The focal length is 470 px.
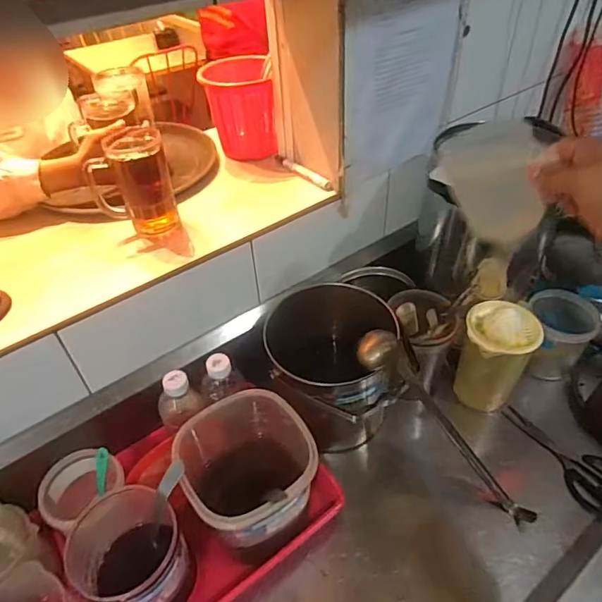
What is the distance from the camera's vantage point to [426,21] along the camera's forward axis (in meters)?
0.717

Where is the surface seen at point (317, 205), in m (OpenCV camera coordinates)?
(0.028, -0.161, 0.797)

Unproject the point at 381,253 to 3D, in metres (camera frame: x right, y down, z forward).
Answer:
(0.163, -0.096, 0.955)

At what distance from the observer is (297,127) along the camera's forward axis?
0.809 metres

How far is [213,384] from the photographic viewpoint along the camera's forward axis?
0.664 m

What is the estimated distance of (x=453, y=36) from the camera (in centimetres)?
76.1

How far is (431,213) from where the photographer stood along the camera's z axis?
79.9 centimetres

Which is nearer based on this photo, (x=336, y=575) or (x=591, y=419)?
(x=336, y=575)

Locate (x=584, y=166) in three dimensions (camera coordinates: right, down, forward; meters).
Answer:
(0.248, -0.118, 0.415)

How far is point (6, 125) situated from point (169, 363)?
633 mm

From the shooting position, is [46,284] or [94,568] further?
[46,284]

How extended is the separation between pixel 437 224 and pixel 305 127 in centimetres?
27.2

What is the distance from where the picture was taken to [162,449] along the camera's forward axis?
61.3cm

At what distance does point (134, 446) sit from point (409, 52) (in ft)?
2.462

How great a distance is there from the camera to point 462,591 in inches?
24.99

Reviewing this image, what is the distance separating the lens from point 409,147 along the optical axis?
85.5cm

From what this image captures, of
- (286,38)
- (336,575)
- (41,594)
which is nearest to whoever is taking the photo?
(41,594)

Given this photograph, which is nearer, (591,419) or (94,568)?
(94,568)

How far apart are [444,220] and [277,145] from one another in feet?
1.070

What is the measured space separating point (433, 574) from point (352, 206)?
0.574 meters

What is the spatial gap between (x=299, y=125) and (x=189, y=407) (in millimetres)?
493

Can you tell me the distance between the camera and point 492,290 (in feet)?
2.619

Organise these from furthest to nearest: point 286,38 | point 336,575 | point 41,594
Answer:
point 286,38
point 336,575
point 41,594
